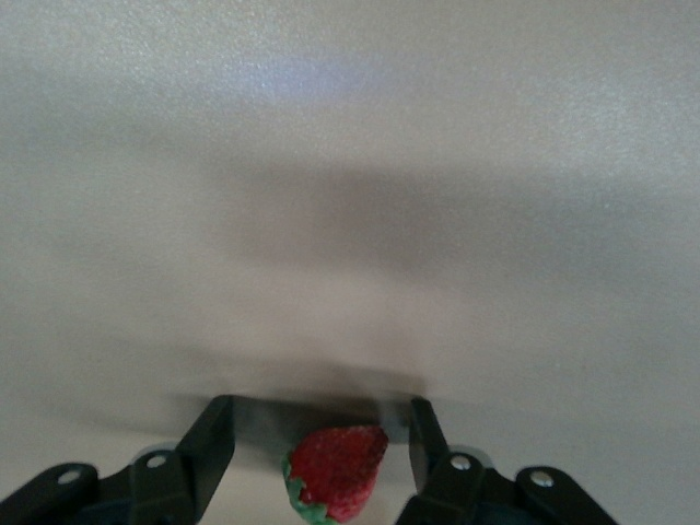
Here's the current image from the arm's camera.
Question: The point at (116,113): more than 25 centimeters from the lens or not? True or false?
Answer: false

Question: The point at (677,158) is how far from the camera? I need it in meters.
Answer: The camera is 0.124 meters from the point at (677,158).

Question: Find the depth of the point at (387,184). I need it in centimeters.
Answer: Estimated at 12.7 centimeters.

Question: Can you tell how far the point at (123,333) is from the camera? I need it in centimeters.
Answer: I'd say 14.2 centimeters.

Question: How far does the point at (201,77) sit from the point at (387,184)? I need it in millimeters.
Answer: Estimated: 61 millimeters.

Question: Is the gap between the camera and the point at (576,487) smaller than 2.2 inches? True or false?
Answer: false

